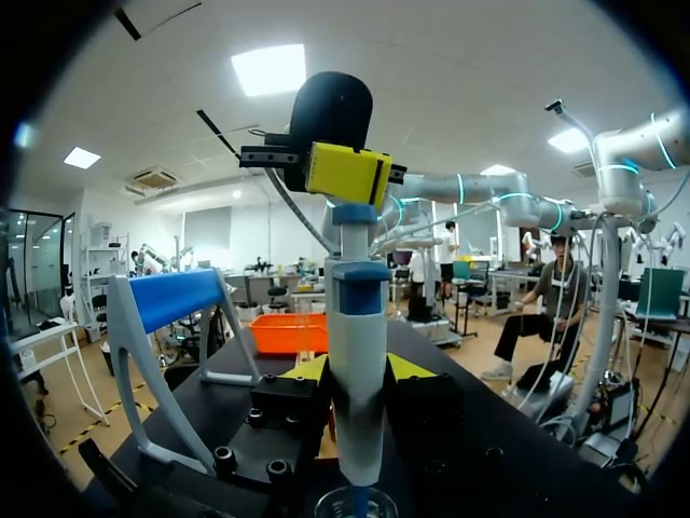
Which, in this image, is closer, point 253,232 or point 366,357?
point 366,357

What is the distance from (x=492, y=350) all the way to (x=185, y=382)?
8.751 feet

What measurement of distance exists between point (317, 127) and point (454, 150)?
3.650 metres

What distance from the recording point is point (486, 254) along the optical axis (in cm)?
573.7

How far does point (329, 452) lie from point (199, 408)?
28.0 centimetres

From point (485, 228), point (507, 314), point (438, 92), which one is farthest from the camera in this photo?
point (485, 228)

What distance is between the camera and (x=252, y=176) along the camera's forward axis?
3.635 m

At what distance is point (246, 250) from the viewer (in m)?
5.068

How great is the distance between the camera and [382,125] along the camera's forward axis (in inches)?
94.80

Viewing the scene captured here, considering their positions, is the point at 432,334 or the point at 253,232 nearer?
the point at 432,334

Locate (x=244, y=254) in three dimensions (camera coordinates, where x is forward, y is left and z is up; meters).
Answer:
(5.069, 2.706, 0.392)

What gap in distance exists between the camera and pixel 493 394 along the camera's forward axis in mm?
357

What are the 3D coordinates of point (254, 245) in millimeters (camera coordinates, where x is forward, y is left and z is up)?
(5082, 2416, 593)

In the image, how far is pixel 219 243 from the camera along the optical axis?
5.057m

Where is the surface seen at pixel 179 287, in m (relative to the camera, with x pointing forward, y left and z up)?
(0.269, 0.265, -0.026)

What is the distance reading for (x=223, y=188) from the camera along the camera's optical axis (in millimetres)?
3708

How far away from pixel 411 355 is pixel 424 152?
342.0 centimetres

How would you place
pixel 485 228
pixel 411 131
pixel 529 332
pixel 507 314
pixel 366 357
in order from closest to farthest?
pixel 366 357 → pixel 529 332 → pixel 411 131 → pixel 507 314 → pixel 485 228

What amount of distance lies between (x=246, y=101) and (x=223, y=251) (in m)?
4.301

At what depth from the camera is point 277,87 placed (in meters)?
1.467

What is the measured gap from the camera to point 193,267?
2833 millimetres

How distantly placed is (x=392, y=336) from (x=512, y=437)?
1.913 ft

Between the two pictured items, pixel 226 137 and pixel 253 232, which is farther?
pixel 253 232
